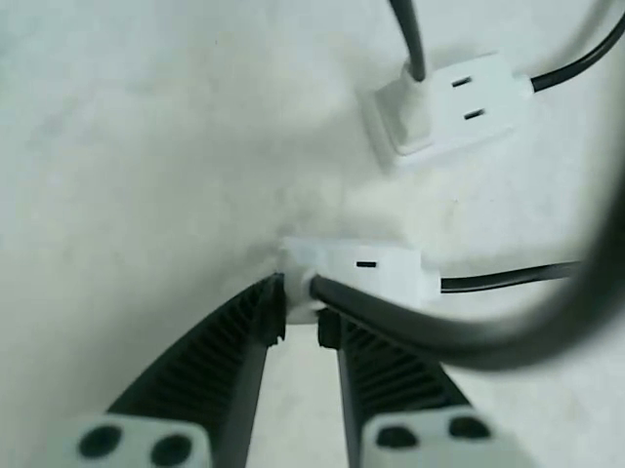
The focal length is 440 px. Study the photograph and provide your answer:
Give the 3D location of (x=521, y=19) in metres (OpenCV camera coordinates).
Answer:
(0.076, -0.082, 0.168)

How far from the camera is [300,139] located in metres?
0.168

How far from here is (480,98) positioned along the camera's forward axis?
155 millimetres

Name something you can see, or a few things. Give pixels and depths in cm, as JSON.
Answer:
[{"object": "white outlet socket", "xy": [459, 102], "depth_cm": 15.5}, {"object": "white plug", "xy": [361, 268], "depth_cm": 14.4}]

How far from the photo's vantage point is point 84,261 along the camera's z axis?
0.167 m

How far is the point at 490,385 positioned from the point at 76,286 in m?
0.157

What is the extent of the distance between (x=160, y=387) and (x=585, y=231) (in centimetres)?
15.0

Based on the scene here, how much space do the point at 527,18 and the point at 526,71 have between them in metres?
0.022

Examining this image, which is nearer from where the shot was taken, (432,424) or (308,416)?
(432,424)

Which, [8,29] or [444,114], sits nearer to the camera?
[444,114]

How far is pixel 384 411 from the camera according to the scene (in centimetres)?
8.4

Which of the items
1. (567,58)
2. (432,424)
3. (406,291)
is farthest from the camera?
(567,58)

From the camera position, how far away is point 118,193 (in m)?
0.169

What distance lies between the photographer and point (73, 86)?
6.83 inches

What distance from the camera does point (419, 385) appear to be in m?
0.089

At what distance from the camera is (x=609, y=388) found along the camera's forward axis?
0.155m

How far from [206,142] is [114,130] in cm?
3.6

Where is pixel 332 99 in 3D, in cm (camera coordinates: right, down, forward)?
(0.4, -5.2, 16.9)
